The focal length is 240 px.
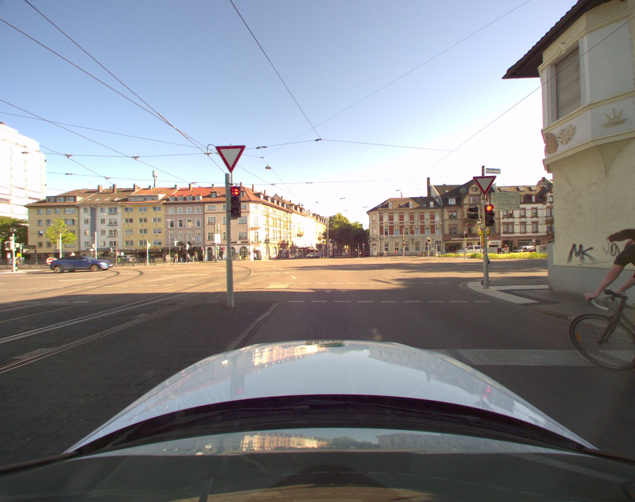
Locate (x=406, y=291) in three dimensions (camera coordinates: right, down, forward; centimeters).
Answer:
(305, 150, 857)

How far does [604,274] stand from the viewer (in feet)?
9.38

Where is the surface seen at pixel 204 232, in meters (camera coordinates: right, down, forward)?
(-28.77, -4.06, 58.18)

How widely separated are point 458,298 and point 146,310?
343 inches

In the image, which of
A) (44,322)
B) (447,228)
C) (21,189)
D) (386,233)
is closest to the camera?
(44,322)

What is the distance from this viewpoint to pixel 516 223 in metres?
56.9

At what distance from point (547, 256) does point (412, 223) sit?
52106 mm

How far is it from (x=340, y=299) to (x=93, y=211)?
77.1 metres

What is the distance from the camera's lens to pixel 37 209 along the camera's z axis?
194ft

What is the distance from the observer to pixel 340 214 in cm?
7037

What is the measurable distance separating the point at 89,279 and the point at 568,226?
2374cm

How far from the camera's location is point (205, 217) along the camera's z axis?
58.3 meters

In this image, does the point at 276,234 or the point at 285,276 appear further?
the point at 276,234

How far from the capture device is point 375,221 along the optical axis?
64330 mm

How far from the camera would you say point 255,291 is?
8.43 meters

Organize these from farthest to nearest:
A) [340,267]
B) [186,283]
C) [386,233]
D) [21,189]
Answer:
[21,189] > [386,233] > [340,267] > [186,283]

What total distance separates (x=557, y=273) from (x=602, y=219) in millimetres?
1920

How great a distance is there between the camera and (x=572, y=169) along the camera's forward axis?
681 cm

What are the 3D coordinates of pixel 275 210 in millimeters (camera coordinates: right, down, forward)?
(-13004, -10894, 67022)

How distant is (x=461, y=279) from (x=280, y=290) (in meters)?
8.88

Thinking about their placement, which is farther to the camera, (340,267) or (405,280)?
(340,267)

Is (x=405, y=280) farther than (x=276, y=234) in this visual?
No

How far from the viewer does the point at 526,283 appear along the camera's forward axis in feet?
30.5
